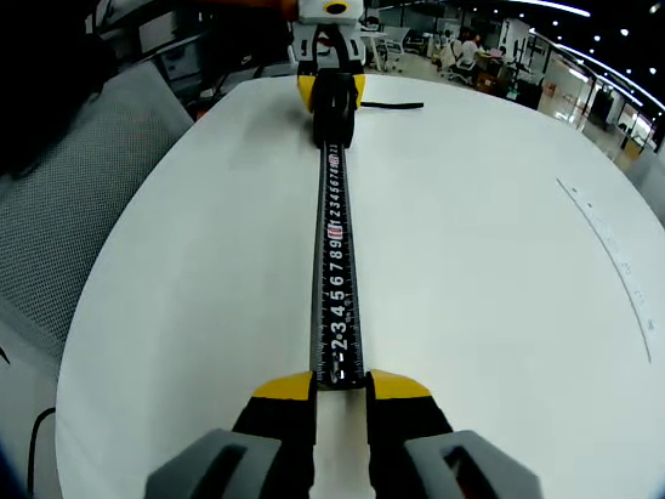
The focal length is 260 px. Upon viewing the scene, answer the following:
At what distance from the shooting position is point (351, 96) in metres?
0.232

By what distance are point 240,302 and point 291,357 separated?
0.160 ft

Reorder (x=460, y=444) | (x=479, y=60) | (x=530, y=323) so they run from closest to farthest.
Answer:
1. (x=460, y=444)
2. (x=530, y=323)
3. (x=479, y=60)

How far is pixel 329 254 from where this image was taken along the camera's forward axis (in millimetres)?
164

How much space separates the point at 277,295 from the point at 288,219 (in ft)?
0.222

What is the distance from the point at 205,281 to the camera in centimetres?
16.4

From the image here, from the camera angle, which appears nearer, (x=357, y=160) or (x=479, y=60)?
(x=357, y=160)

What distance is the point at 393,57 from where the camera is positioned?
3434 millimetres

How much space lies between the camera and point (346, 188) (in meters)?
0.209

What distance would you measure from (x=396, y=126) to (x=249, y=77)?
90.8cm

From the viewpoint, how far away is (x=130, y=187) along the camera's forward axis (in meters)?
0.258

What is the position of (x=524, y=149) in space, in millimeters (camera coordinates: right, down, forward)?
(314, -166, 312)

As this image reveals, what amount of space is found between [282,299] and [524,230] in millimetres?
224

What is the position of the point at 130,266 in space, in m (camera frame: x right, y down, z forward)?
(-0.175, 0.014, 0.171)

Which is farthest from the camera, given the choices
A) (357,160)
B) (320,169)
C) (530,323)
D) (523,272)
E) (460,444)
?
(357,160)

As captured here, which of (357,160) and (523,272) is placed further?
(357,160)

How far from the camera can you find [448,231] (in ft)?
0.631

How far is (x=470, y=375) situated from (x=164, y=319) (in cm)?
19.8

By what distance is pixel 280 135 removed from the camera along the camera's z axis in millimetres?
296

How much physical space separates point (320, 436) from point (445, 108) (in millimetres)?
505

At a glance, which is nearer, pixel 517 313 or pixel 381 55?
pixel 517 313

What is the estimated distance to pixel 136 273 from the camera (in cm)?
16.6

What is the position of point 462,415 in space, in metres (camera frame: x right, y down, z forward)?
(0.071, 0.092, 0.106)
